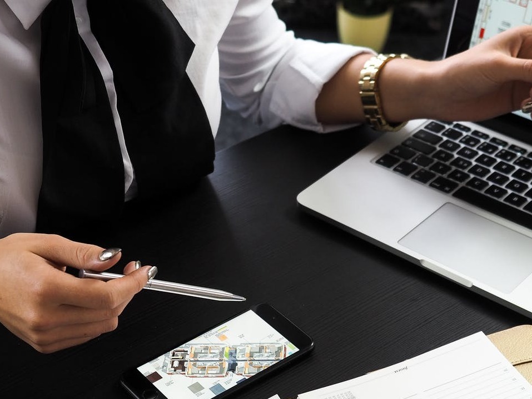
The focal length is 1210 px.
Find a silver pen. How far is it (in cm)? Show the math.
Location: (169, 287)
Endpoints: (79, 271), (244, 298)
Apparent size = √((244 - 79)² + (298 - 271)²) = 167 px
Physical size ≈ 11.8 cm
Distance = focal length × physical size / apparent size = 1210 × 11.8 / 167 = 85.5 cm
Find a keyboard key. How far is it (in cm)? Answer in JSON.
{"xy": [505, 210], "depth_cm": 96.0}
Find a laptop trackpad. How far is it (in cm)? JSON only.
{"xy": [478, 247], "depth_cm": 92.7}
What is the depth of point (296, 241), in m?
0.948
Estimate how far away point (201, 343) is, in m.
0.847
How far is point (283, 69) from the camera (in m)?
1.101
